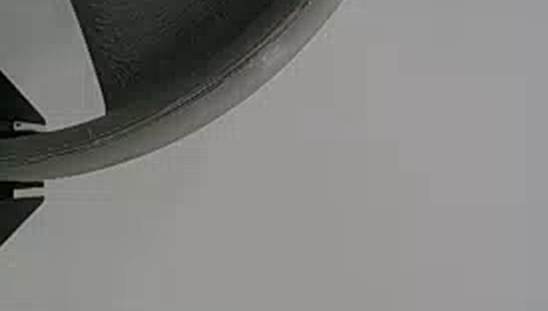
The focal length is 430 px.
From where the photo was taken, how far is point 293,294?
0.313 meters

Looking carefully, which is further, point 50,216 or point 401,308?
point 401,308

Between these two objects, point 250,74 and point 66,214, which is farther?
point 66,214

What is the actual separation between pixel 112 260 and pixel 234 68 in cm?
22.8

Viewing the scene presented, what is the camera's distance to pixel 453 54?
31.8 centimetres

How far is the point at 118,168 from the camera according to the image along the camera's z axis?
29.3 centimetres

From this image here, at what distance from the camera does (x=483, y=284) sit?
1.082 feet

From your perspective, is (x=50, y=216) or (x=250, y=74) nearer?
(x=250, y=74)

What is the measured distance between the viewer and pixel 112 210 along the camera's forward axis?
0.294 m

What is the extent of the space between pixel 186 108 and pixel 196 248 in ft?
0.664

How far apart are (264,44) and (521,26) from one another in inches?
10.76

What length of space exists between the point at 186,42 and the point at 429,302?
0.274 meters

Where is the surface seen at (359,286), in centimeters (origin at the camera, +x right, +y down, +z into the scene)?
(6.0, 9.4, 31.9)

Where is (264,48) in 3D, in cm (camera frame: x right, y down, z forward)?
(-0.3, -2.9, 12.0)

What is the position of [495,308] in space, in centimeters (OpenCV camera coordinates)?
(15.8, 11.1, 33.2)

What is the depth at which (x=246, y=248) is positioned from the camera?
30.7 centimetres

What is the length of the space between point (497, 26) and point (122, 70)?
28.0cm

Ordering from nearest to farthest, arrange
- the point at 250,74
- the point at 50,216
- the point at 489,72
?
the point at 250,74 < the point at 50,216 < the point at 489,72

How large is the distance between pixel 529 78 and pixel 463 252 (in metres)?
0.130

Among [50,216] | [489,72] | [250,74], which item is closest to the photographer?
[250,74]

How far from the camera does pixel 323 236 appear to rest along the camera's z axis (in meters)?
0.314

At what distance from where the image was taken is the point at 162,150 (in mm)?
296

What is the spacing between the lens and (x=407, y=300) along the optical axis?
324 millimetres
